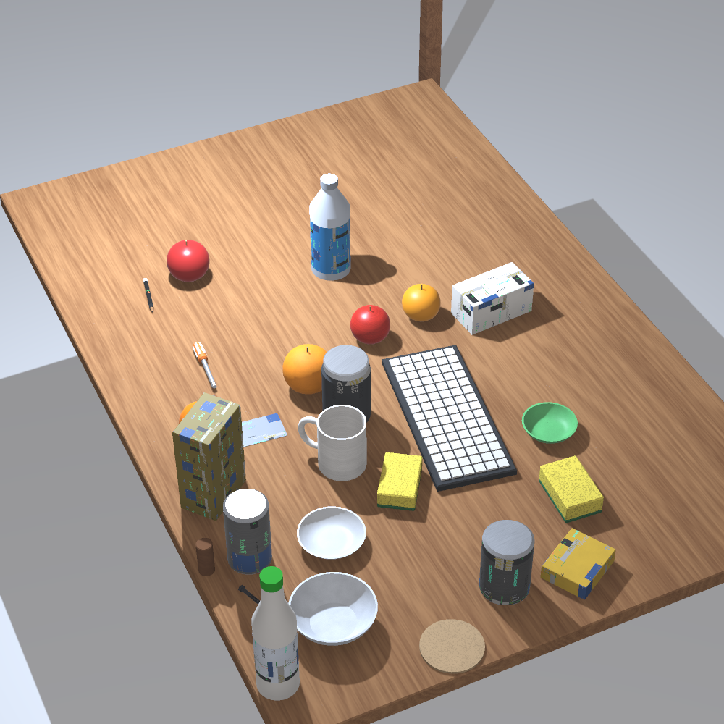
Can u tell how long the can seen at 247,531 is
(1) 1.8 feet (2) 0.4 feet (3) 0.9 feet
2
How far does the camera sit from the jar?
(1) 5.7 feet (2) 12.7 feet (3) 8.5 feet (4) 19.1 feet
3
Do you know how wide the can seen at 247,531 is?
0.2 feet
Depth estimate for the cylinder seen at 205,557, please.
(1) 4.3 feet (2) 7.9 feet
2
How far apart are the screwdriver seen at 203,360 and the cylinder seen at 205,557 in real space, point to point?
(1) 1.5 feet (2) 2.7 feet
1
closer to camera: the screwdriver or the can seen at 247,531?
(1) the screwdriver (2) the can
2
